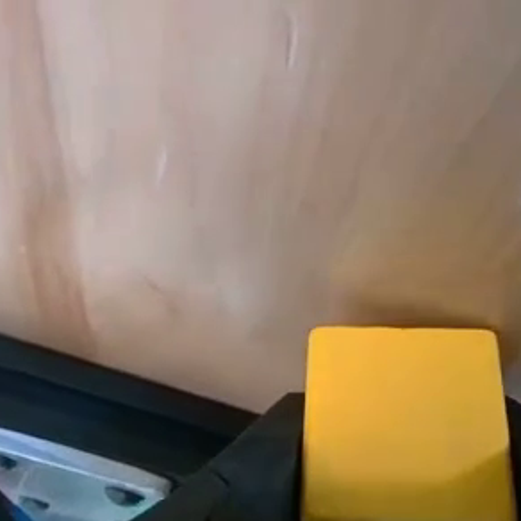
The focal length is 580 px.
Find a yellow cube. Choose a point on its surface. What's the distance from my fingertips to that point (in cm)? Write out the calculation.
Where the fingertips would meet: pixel (388, 428), depth ≈ 11.0 cm
Yellow cube: pixel (402, 420), depth ≈ 8.2 cm
Forward = object depth - fingertip depth = 8.2 - 11.0 = -2.8 cm
Right of the fingertips ≈ 0.0 cm
Down from the fingertips ≈ -0.6 cm
Distance = √(forward² + right² + down²) = √((-2.8)² + 0.0² + (-0.6)²) = 2.9 cm
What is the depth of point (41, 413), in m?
0.13
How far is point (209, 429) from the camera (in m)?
0.13
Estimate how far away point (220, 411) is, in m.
0.14
